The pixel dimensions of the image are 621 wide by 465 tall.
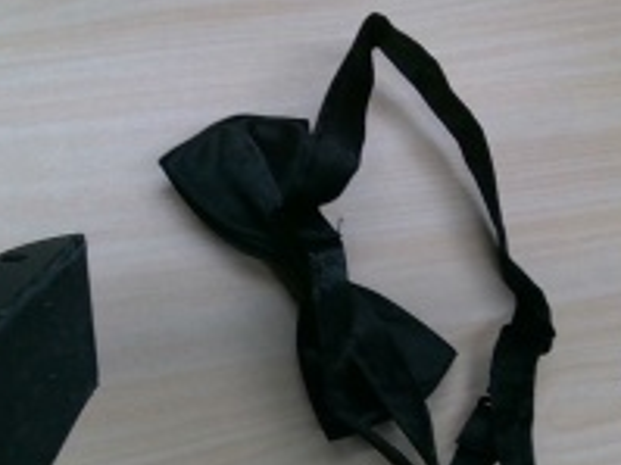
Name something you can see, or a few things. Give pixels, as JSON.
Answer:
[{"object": "black bow tie", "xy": [316, 263]}]

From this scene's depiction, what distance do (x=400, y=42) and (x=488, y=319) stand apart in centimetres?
9.5

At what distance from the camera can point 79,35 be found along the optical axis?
220mm

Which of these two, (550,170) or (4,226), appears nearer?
(4,226)

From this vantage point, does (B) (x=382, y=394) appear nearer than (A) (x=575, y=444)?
Yes

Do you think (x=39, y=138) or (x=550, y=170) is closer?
(x=39, y=138)

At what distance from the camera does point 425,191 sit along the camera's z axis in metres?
0.224

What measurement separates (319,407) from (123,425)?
0.180 feet

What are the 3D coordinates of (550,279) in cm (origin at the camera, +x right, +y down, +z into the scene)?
(7.9, 1.6, 22.2)

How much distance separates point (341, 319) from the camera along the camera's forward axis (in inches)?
7.11

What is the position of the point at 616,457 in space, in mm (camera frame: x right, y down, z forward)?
(96, 71, 207)

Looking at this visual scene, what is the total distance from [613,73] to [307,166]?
14.0cm

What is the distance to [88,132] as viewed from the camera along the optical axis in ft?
0.691

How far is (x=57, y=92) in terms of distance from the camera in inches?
8.39

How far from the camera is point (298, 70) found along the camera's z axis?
0.230 metres

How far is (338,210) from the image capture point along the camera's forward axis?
0.710ft

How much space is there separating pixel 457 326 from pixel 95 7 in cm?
15.5

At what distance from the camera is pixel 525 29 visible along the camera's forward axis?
9.90 inches
